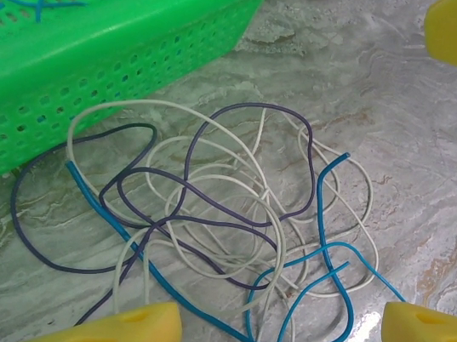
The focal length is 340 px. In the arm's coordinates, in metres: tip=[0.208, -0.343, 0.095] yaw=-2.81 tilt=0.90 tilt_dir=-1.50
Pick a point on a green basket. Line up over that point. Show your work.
Green basket: pixel (117, 48)
Spot straight below the gripper: (234, 328)
Gap right in the image ≈ -0.052 m
Gap up in the image ≈ 0.070 m
Image right, in the arm's axes = (cos(yaw), sin(yaw)) = (cos(-2.81), sin(-2.81)) = (-0.946, -0.326)
Image up, in the arm's axes = (-sin(yaw), cos(yaw)) = (0.326, -0.946)
Move = gap right · image right + gap up · image up = -0.052 · (-0.946, -0.326) + 0.070 · (0.326, -0.946) = (0.072, -0.049) m
New position = tip + move = (0.208, -0.343) + (0.072, -0.049) = (0.280, -0.392) m
Length of the move = √(0.072² + (-0.049)²) = 0.087 m
Lined up already (within 0.02 m)? 0.087 ≥ 0.02, so no
